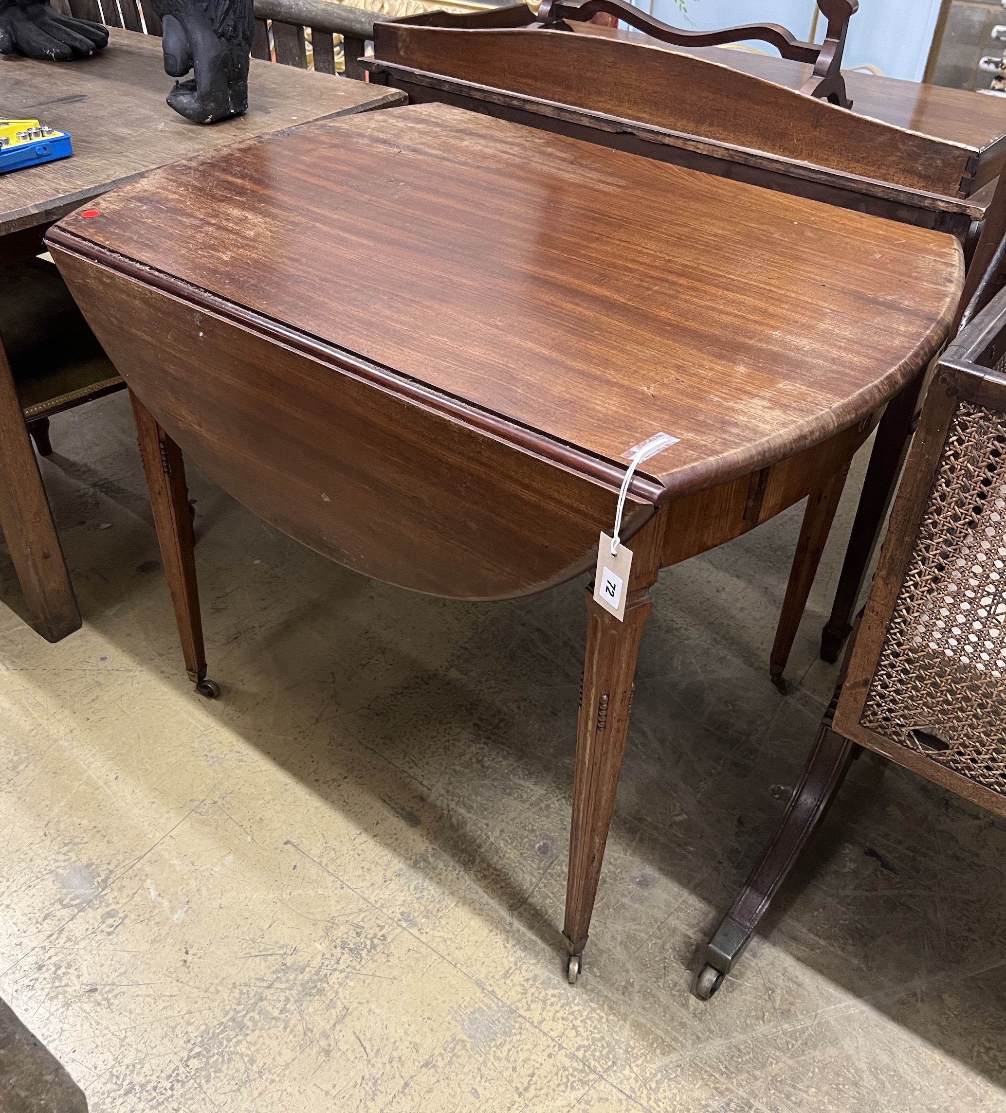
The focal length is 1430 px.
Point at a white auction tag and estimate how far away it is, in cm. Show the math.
Position in the image: (612, 577)
Edge pixels: (606, 533), (619, 621)
Size in the image = sqrt((619 - 606)^2 + (621 - 533)^2) = 89 px
True size ≈ 8.8 cm
Depth = focal length * true size / size in the image = 1430 * 8.8 / 89 = 141.4 cm
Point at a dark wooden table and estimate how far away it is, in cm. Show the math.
Position in the image: (495, 365)
Edge pixels: (94, 325), (896, 392)
Size in the image = sqrt((896 - 94)^2 + (392 - 325)^2) = 805 px
True size ≈ 91.2 cm
Depth = focal length * true size / size in the image = 1430 * 91.2 / 805 = 162.0 cm
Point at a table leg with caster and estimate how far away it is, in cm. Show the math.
Position in the image: (603, 738)
Edge pixels: (566, 975), (653, 518)
Size in the image = sqrt((653 - 566)^2 + (975 - 518)^2) = 465 px
True size ≈ 51.6 cm
Depth = focal length * true size / size in the image = 1430 * 51.6 / 465 = 158.7 cm
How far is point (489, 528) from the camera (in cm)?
148.4
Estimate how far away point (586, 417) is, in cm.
141.1
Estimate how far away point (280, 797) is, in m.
2.056
